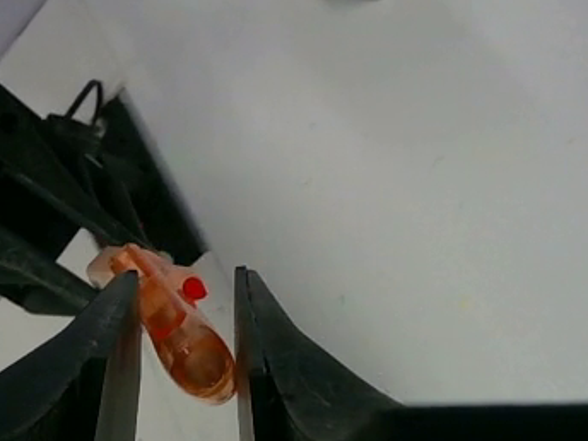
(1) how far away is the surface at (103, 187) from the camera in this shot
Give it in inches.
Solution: 11.2
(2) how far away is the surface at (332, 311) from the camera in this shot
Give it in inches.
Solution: 19.7
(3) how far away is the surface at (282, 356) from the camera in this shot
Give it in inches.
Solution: 3.7
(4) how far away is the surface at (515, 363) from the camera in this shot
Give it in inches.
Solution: 17.0
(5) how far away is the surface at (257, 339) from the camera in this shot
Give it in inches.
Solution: 4.0
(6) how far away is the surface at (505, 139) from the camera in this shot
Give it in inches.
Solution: 17.8
